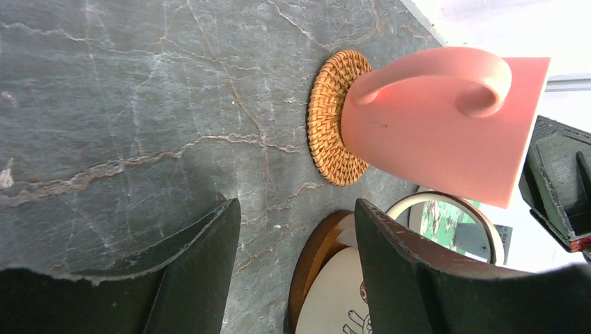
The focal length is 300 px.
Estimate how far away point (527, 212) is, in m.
0.678
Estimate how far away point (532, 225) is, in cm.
67.3
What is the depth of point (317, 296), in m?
0.187
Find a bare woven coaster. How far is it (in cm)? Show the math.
Location: (341, 167)
Endpoints: (336, 184), (340, 51)
Size in pixels = sqrt((340 - 336)**2 + (184 - 51)**2) = 133 px
Actual size ~ 9.2 cm
Depth = focal length * actual size / size in pixels = 300 * 9.2 / 133 = 20.8 cm
